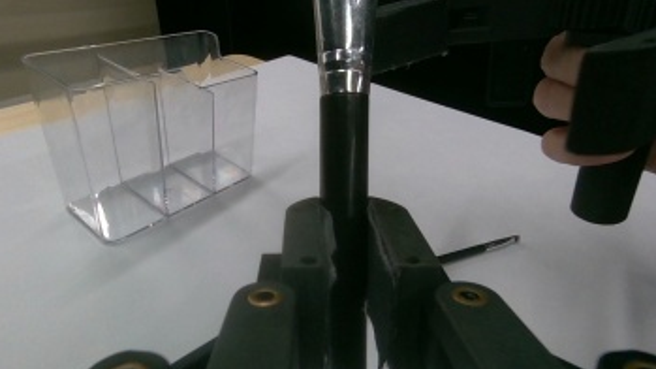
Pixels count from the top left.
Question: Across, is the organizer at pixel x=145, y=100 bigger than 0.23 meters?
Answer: no

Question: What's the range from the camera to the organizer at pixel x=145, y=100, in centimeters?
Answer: 22.2 centimeters

